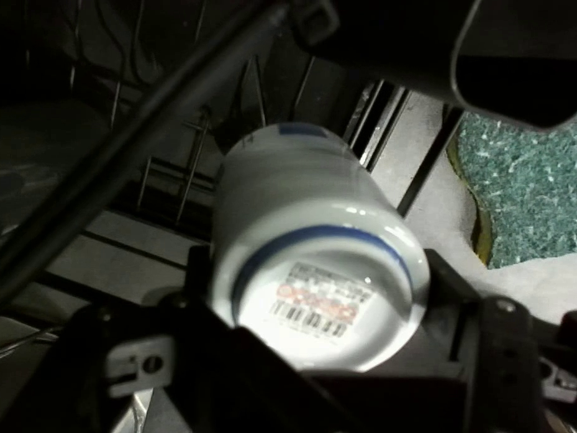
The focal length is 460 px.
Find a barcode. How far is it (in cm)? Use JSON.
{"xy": [313, 322], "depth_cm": 14.6}
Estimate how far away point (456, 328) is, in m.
0.130
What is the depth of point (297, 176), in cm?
14.7
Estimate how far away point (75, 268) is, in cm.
37.3
